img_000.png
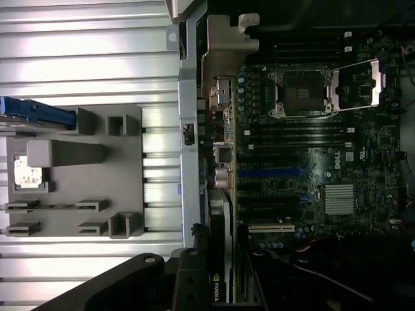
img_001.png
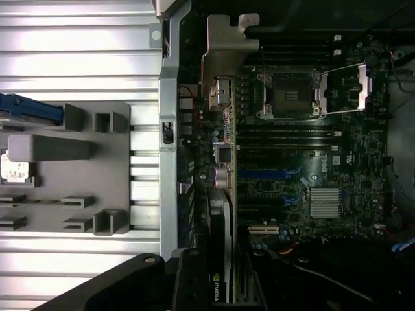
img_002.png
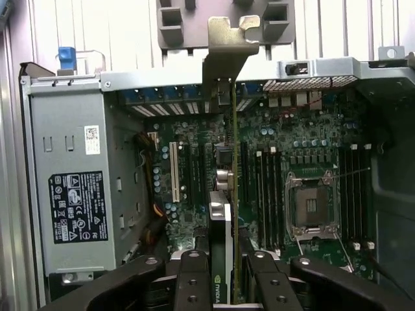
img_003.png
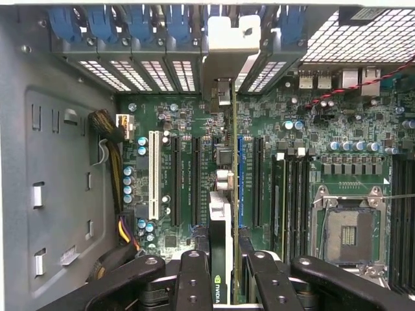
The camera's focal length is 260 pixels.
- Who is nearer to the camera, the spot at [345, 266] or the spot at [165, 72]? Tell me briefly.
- The nearer one is the spot at [165, 72].
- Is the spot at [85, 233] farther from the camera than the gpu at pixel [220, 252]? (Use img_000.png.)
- yes
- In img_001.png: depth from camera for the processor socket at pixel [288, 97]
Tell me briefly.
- It's about 37.4 centimetres away.
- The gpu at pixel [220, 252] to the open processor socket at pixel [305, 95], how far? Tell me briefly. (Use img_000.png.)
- Around 30.9 centimetres.
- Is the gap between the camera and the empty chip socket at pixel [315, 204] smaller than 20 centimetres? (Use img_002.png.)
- no
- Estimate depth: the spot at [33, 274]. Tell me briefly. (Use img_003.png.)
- Close to 13.5 centimetres.
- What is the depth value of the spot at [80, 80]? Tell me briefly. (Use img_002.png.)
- Estimated at 22.5 centimetres.
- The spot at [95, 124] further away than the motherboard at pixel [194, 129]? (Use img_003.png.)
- no
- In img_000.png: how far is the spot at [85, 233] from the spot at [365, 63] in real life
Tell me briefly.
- About 49.0 centimetres apart.
